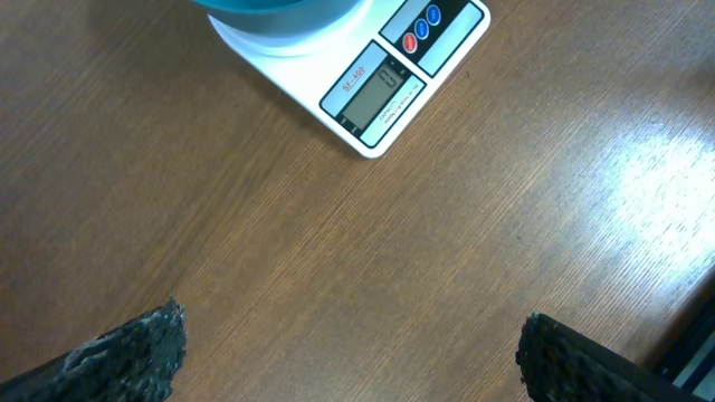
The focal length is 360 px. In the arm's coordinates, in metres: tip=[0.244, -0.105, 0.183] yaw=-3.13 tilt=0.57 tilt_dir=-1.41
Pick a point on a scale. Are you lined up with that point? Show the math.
Scale: pixel (374, 86)
Where the gripper would land: (379, 269)
Offset right in the image ≈ -0.004 m
Offset up in the image ≈ 0.143 m
Image right, in the arm's axes = (cos(yaw), sin(yaw)) = (cos(-3.13), sin(-3.13)) = (-1.000, -0.012)
Image up, in the arm's axes = (-sin(yaw), cos(yaw)) = (0.012, -1.000)
Move = offset right × image right + offset up × image up = -0.004 × (-1.000, -0.012) + 0.143 × (0.012, -1.000) = (0.006, -0.143) m
New position = tip + move = (0.244, -0.105) + (0.006, -0.143) = (0.250, -0.248) m
Distance to move = √(0.006² + (-0.143)²) = 0.143 m
Lined up (within 0.02 m)? 0.143 ≥ 0.02, so no
